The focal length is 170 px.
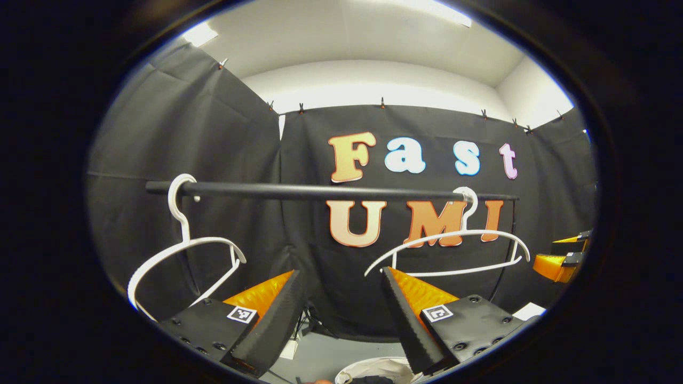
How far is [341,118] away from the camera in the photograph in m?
1.066

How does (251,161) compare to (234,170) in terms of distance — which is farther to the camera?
(251,161)

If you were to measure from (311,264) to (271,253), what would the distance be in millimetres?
273

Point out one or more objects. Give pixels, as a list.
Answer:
- black rail (320,191)

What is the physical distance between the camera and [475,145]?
82.2cm

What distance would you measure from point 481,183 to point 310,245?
112.7 cm

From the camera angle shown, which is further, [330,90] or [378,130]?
[330,90]

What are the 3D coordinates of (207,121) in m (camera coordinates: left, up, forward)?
(0.545, 0.340, 0.473)

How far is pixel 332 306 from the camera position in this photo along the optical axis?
0.956m

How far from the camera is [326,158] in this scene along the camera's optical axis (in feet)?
3.315

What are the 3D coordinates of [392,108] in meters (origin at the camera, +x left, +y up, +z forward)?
(-0.361, 0.681, 1.010)

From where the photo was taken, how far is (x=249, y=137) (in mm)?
769

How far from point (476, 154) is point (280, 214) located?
128.6 cm

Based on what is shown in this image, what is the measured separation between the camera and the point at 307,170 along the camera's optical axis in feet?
3.389

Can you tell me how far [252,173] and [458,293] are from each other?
143.0 centimetres

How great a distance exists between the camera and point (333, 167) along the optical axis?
0.989 metres

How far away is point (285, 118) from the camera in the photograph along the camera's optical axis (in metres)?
1.146
